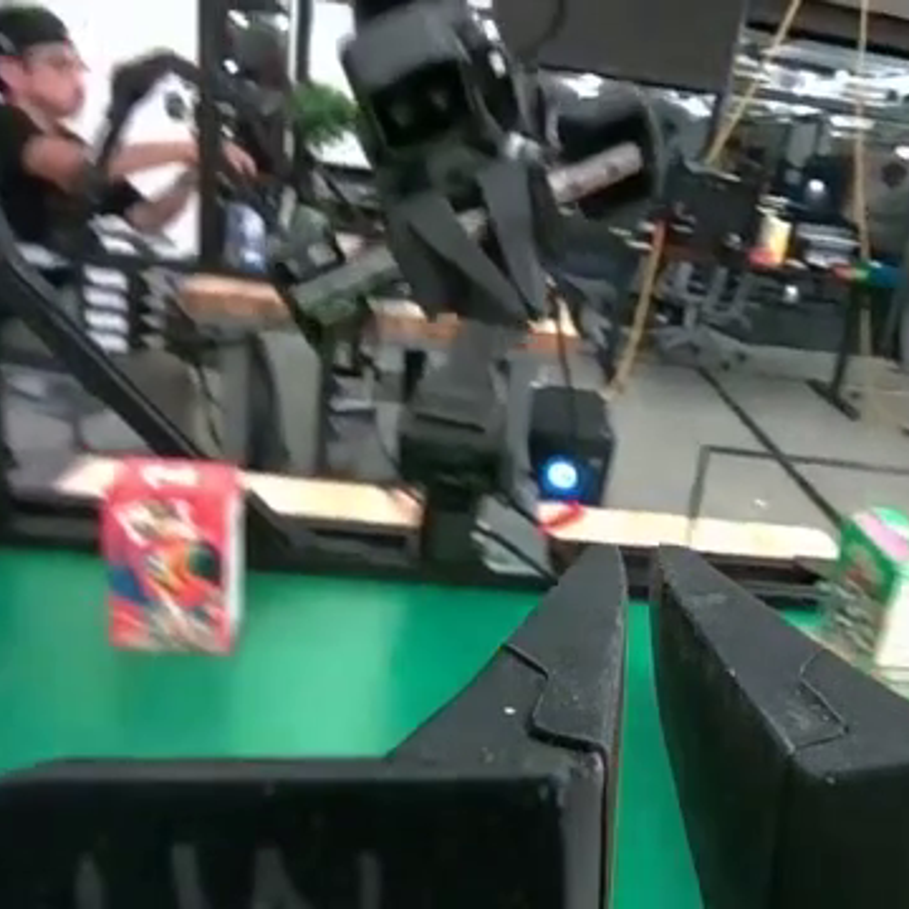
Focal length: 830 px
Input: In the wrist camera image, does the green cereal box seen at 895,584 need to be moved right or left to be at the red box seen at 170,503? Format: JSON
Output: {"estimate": "left"}
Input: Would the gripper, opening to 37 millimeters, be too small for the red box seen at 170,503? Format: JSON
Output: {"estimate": true}
